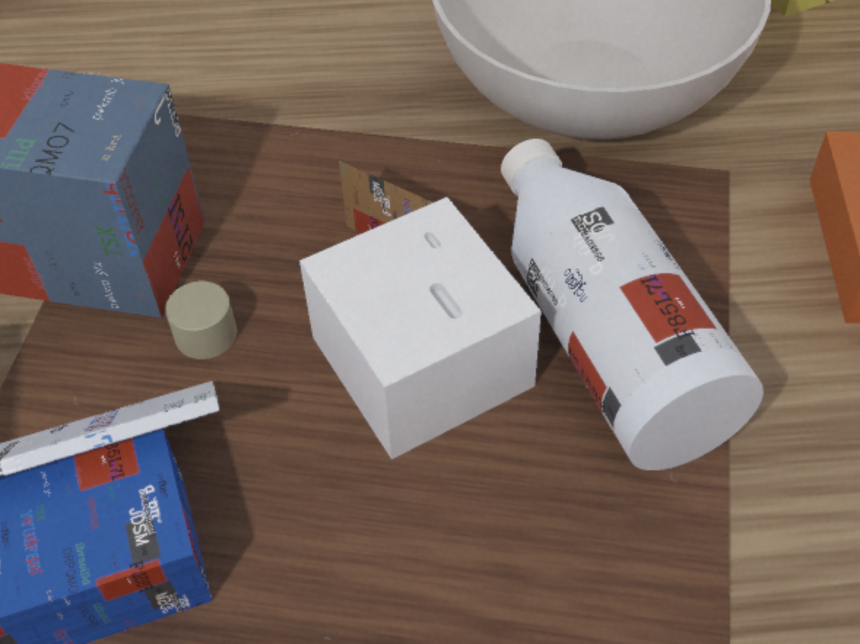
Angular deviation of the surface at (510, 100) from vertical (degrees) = 22
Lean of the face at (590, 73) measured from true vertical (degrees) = 90
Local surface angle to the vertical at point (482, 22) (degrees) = 40
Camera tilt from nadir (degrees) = 38
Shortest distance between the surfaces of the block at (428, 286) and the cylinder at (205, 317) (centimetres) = 4
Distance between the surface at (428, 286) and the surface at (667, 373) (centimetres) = 11
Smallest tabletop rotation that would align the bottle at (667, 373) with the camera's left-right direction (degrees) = 68
